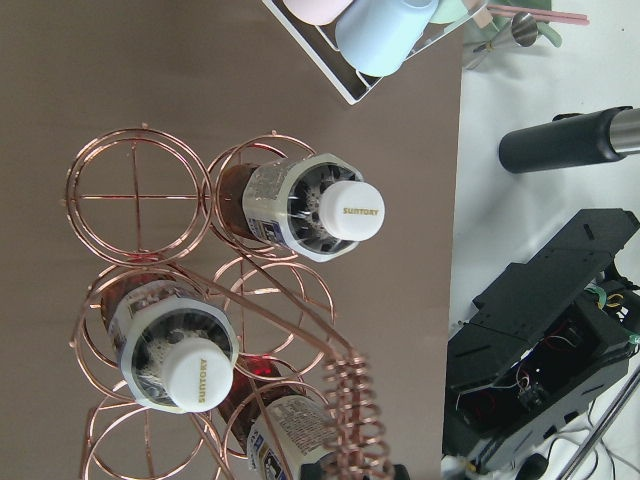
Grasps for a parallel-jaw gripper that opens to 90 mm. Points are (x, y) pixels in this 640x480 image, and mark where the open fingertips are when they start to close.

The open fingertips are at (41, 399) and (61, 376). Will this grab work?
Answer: No

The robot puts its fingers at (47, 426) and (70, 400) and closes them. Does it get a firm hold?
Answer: No

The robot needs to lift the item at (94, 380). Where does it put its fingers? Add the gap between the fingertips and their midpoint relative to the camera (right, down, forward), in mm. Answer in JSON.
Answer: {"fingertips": [[88, 392], [106, 369]], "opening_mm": 30, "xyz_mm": [-239, 148, 498]}

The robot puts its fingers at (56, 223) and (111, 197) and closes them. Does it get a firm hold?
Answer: Yes

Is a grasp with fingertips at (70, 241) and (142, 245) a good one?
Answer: No

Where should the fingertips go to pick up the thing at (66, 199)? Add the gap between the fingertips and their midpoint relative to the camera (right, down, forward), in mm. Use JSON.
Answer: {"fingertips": [[61, 227], [96, 214]], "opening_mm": 36, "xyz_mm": [-251, -23, 483]}

